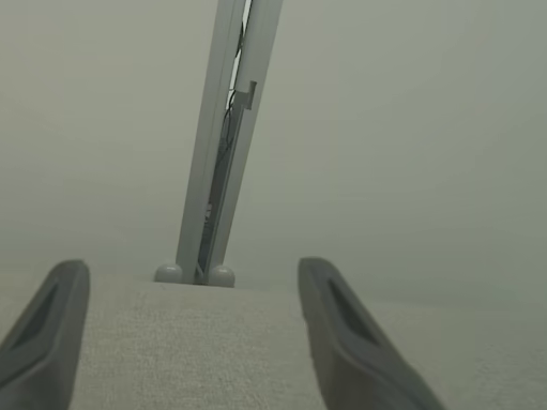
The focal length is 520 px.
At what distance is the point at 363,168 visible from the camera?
2.402ft

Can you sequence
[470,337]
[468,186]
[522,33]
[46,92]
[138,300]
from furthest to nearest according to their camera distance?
1. [468,186]
2. [522,33]
3. [46,92]
4. [470,337]
5. [138,300]

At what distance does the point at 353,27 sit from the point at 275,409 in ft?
1.631

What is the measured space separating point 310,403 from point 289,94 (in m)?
0.443

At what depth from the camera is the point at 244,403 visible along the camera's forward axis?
29.9cm

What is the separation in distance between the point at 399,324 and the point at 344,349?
389 millimetres

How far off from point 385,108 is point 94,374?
53.0 cm

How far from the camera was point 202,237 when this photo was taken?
73.1 centimetres

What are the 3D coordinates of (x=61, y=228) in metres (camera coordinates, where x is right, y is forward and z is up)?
(-0.273, 0.659, -0.029)

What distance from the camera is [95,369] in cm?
29.6

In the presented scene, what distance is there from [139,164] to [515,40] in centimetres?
49.2

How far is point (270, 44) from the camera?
0.646 meters

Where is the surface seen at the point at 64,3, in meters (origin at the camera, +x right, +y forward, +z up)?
(-0.227, 0.565, 0.222)

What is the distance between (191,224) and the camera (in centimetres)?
70.5

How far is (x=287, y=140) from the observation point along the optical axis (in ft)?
2.291

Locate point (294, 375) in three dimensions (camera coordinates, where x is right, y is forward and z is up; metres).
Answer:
(0.014, 0.338, -0.109)

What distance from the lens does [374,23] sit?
2.179 ft

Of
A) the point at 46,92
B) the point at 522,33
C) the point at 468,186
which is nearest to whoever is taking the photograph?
the point at 46,92

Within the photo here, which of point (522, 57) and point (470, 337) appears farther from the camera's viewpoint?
point (522, 57)

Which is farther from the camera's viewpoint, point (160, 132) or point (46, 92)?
point (160, 132)

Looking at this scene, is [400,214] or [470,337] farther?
[400,214]

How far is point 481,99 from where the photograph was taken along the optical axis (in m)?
0.727

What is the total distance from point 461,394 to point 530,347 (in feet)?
0.441
